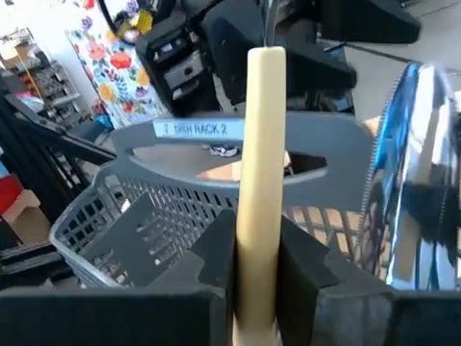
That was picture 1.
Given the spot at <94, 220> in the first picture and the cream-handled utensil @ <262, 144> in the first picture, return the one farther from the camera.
The spot at <94, 220> in the first picture.

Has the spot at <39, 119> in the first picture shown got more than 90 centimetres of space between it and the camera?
No.

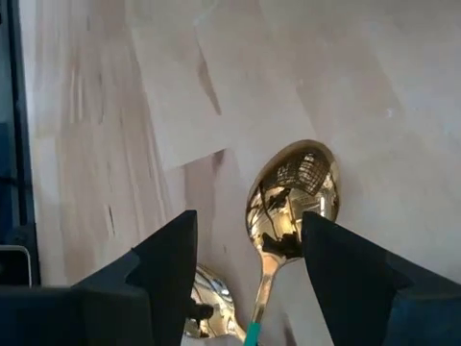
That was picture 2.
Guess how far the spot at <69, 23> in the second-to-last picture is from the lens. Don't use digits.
Three hundred sixty-six centimetres.

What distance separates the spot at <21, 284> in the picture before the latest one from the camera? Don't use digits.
Fifty-one centimetres.

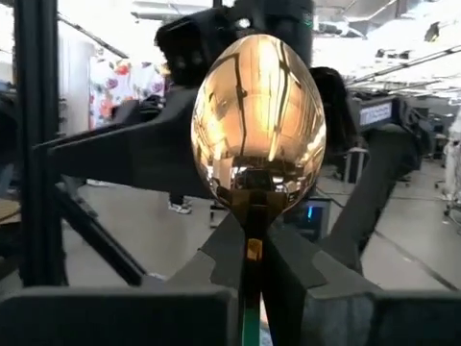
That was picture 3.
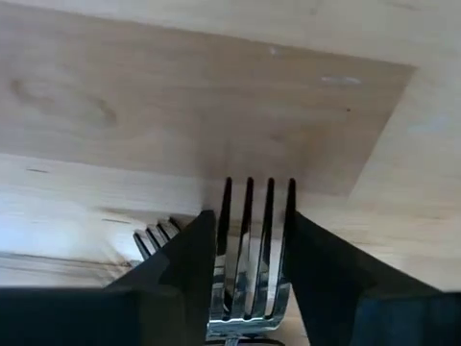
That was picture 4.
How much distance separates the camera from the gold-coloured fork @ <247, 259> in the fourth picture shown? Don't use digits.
Eleven centimetres.

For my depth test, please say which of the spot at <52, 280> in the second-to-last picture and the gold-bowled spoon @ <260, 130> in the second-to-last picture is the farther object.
The spot at <52, 280> in the second-to-last picture.

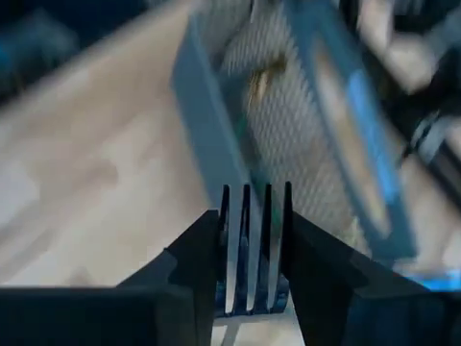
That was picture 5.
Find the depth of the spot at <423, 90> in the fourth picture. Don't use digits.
Eight centimetres.

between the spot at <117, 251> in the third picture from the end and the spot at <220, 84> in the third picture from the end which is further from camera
The spot at <117, 251> in the third picture from the end.

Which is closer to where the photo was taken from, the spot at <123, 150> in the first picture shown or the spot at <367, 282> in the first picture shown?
The spot at <367, 282> in the first picture shown.

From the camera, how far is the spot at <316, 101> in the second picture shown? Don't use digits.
Seventeen centimetres.

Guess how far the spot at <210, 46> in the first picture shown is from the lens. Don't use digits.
Eighteen centimetres.

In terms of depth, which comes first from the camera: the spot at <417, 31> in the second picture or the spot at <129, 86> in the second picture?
The spot at <417, 31> in the second picture.

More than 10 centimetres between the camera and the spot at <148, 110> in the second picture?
Yes.

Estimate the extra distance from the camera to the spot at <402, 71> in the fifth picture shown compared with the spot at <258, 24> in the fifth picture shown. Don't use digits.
Twenty-four centimetres.

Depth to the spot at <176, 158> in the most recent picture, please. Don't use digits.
Thirty-nine centimetres.

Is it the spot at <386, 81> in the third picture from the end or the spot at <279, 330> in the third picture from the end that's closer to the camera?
The spot at <279, 330> in the third picture from the end.

